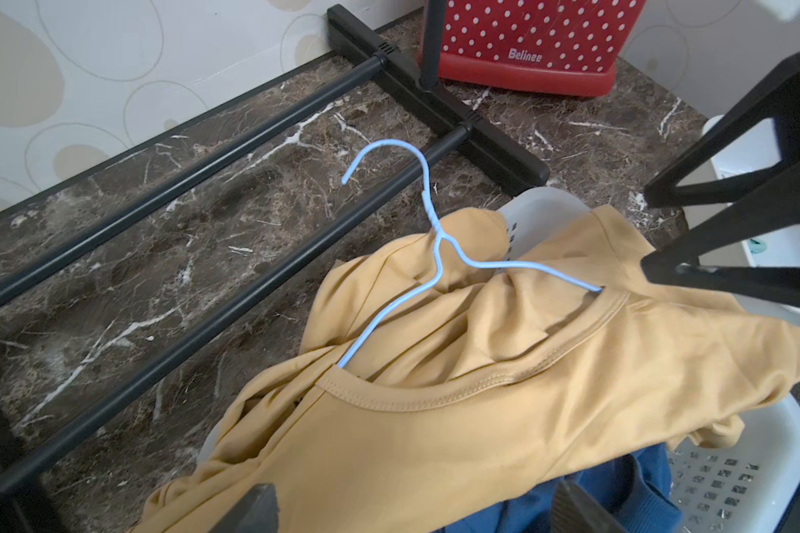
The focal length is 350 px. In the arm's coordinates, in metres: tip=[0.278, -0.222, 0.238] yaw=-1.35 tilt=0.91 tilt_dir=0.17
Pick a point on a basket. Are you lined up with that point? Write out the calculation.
Basket: pixel (735, 486)
Where the gripper would land if it went straight down: (405, 493)
Gap right in the image ≈ 0.231 m
Gap up in the image ≈ 0.000 m
Image right, in the arm's axes = (cos(yaw), sin(yaw)) = (cos(-1.35), sin(-1.35)) = (0.219, -0.976)
Image up, in the arm's axes = (-sin(yaw), cos(yaw)) = (0.976, 0.219)
Move = gap right × image right + gap up × image up = 0.231 × (0.219, -0.976) + 0.000 × (0.976, 0.219) = (0.051, -0.225) m
Goal = tip + move = (0.278, -0.222) + (0.051, -0.225) = (0.329, -0.447) m
Length of the move = √(0.051² + (-0.225)²) = 0.231 m
Lined up (within 0.02 m)? 0.231 ≥ 0.02, so no
